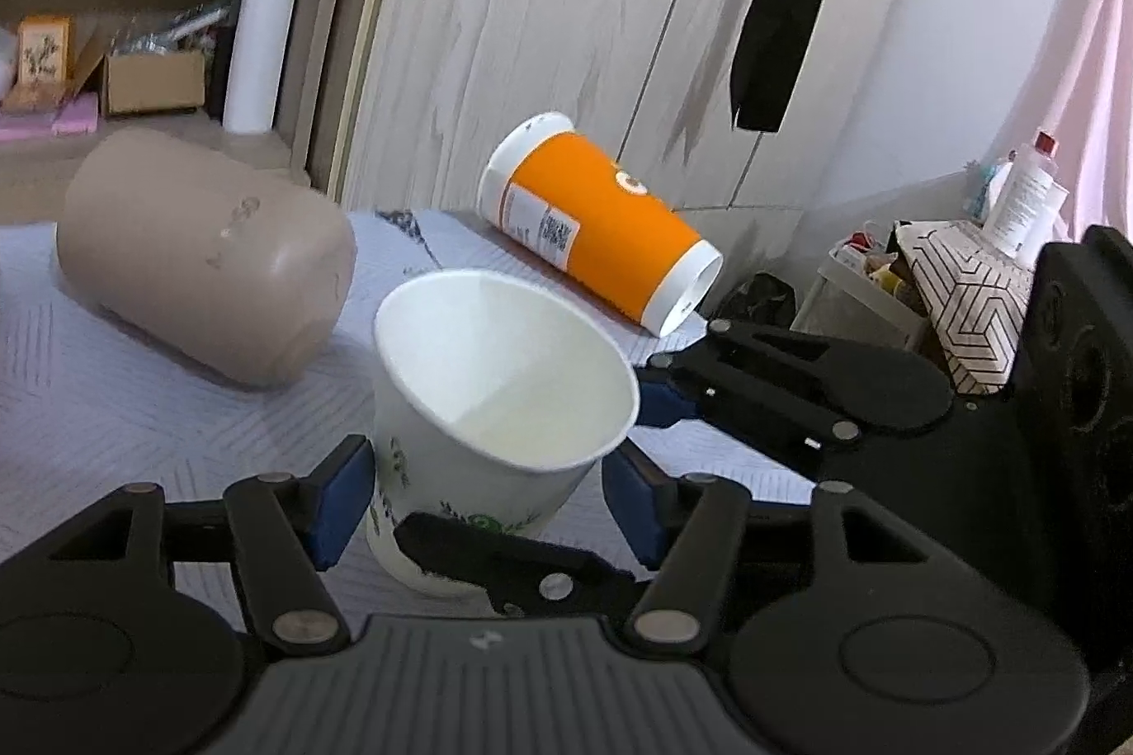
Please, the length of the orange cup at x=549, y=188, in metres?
0.154
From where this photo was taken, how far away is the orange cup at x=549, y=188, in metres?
0.344
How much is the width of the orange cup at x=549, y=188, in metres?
0.068
